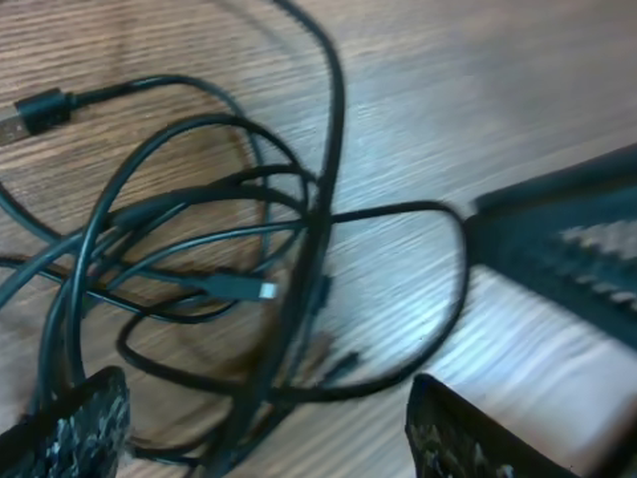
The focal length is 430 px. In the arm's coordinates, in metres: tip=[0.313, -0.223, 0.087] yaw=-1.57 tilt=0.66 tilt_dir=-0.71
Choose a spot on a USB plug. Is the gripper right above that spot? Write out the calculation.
USB plug: pixel (16, 122)
Where the gripper would land: (166, 323)
Error right in the image: about -0.057 m
Error up in the image: about 0.076 m
Image right, in the arm's axes = (cos(yaw), sin(yaw)) = (cos(-1.57), sin(-1.57)) = (0.001, -1.000)
Image up, in the arm's axes = (-sin(yaw), cos(yaw)) = (1.000, 0.001)
Move = error right * image right + error up * image up = -0.057 * (0.001, -1.000) + 0.076 * (1.000, 0.001) = (0.076, 0.057) m
Goal = tip + move = (0.313, -0.223) + (0.076, 0.057) = (0.389, -0.166) m
Length of the move = sqrt(0.076^2 + 0.057^2) = 0.095 m
Lined up (within 0.02 m)? 0.095 >= 0.02, so no
